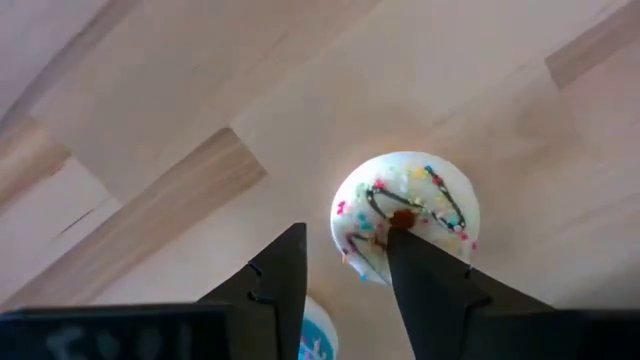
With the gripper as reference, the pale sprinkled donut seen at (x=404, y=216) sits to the right.
